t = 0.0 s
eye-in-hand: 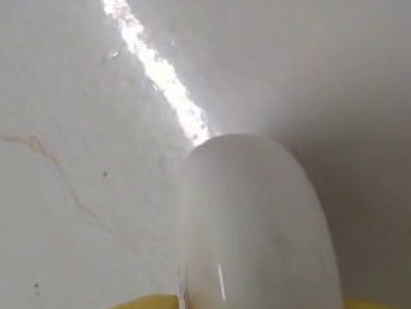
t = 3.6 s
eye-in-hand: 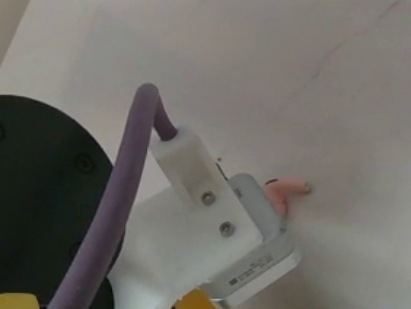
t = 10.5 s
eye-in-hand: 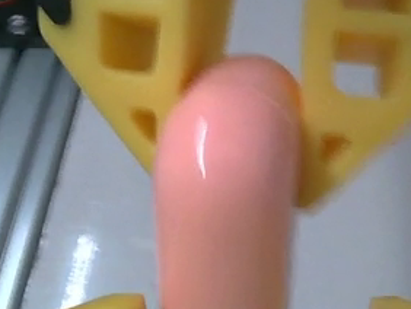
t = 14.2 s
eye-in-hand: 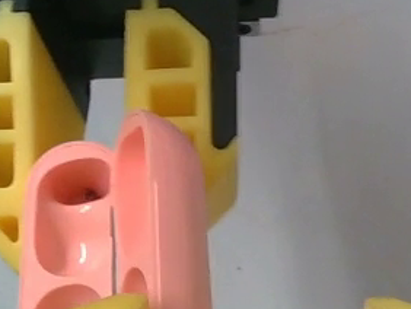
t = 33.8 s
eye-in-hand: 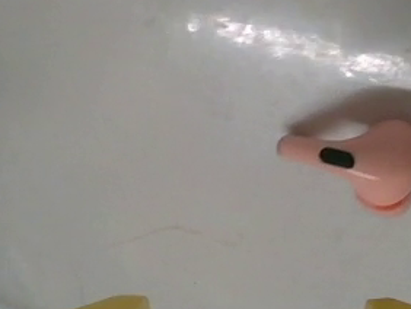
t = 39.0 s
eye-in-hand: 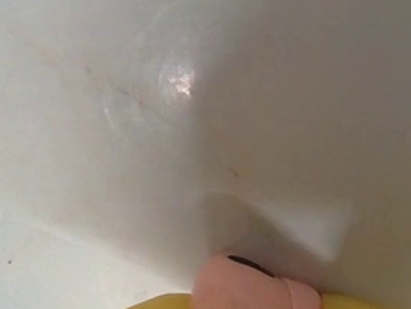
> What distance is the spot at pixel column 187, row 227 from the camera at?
9.3 cm
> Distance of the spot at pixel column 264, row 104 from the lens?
7.3 cm
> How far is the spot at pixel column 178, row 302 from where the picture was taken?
8.8 cm
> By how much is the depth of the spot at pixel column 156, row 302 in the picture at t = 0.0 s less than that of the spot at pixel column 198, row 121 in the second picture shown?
33.0 cm
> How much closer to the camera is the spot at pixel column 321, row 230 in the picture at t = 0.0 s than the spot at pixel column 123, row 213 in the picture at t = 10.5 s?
23.3 cm
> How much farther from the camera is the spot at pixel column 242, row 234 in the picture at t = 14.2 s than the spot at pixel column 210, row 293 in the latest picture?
28.5 cm
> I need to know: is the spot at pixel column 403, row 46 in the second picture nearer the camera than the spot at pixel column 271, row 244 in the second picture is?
no
